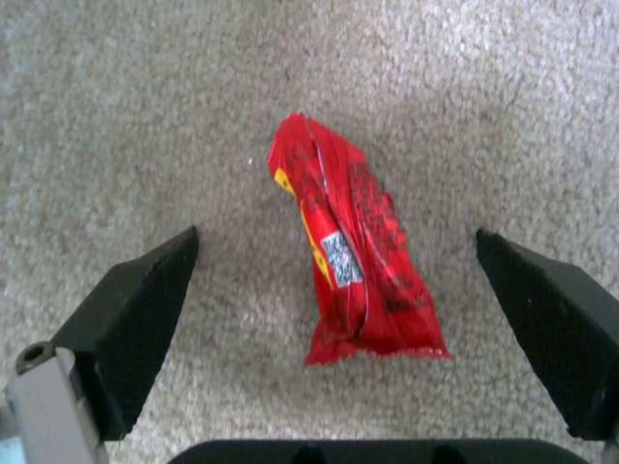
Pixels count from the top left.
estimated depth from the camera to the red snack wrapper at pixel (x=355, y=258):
10.0 cm
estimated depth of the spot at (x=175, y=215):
11.9 cm
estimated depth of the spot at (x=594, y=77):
12.0 cm
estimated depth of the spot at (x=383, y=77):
12.0 cm
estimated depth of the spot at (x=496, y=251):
10.5 cm
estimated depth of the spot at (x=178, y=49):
12.0 cm
